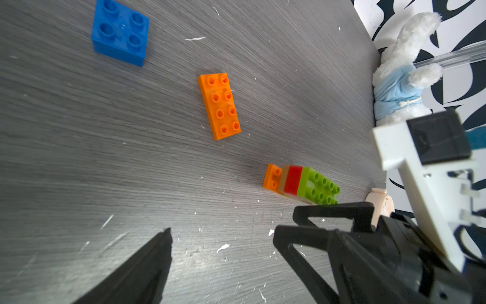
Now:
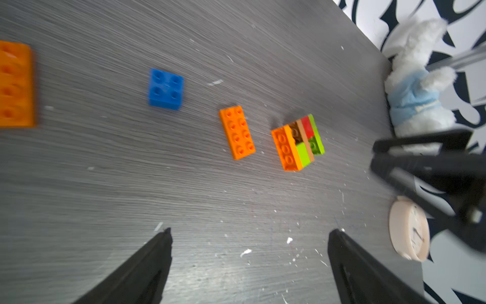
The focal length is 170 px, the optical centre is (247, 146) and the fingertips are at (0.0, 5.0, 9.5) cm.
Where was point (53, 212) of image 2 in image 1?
out of view
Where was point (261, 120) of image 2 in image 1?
[250, 96]
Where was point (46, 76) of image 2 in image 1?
out of view
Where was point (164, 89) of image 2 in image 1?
[117, 28]
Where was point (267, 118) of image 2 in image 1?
[257, 94]
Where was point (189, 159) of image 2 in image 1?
[155, 134]
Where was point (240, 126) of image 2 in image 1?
[225, 99]
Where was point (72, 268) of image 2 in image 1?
out of view
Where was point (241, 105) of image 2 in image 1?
[227, 73]
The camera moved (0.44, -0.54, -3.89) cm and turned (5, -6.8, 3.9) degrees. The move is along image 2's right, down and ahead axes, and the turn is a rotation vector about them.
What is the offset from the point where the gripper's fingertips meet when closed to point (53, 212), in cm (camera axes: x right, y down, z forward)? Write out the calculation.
Match in image 1: out of view, so can't triangulate
Depth ≈ 14.1 cm
Right of the camera ≈ -16.1 cm
Down from the camera ≈ 5.1 cm
From the fingertips = (right, down, depth) - fingertips = (-16.1, 5.1, 14.1) - (0.0, 5.0, 9.5) = (-16.1, 0.1, 4.6) cm
Is that point where the fingertips would close? no
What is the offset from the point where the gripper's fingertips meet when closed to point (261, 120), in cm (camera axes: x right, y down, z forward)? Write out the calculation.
Match in image 1: (250, 96)
Lens distortion: small
Corrected for the turn = (250, 96) rotated by (-5, 6.8, -3.9) degrees = (267, 111)
Disparity in y = 111 - 120 = -9 px, too small to triangulate
Depth ≈ 26.5 cm
Right of the camera ≈ 2.3 cm
Down from the camera ≈ -3.8 cm
From the fingertips = (right, down, depth) - fingertips = (2.3, -3.8, 26.5) - (0.0, 5.0, 9.5) = (2.3, -8.8, 17.0) cm
Is that point where the fingertips would close? no
